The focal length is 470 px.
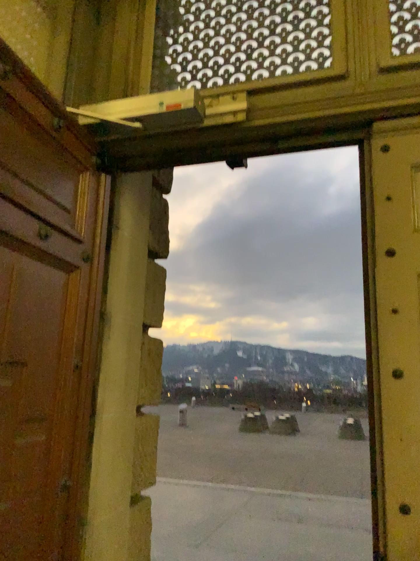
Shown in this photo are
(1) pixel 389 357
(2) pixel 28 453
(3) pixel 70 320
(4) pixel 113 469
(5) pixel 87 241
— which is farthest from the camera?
(4) pixel 113 469

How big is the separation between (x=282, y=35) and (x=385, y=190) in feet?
3.49

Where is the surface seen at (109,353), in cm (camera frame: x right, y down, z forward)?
(-54, 42, 250)

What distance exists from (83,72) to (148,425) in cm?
217

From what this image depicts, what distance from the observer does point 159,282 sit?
10.8 ft

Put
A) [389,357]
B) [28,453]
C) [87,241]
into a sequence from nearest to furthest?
[28,453]
[389,357]
[87,241]

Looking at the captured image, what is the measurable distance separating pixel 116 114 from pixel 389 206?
138 cm

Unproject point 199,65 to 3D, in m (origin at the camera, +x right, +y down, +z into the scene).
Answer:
(-0.06, -1.18, 2.63)

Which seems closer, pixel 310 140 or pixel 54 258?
pixel 54 258

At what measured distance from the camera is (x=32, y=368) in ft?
6.09

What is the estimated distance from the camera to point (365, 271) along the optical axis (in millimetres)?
2080

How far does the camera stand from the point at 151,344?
310 centimetres

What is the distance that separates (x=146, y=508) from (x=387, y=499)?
167cm

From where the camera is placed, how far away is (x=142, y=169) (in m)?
2.70

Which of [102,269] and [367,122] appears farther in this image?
[102,269]

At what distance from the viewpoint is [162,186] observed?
327 cm

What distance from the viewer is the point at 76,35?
9.02ft

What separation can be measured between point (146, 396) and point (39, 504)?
114cm

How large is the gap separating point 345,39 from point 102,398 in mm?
2219

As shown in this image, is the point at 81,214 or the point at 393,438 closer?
the point at 393,438

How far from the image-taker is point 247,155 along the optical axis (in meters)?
2.48

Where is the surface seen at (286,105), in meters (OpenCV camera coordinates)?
(0.38, -0.84, 2.31)

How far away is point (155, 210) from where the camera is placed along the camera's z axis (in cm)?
323
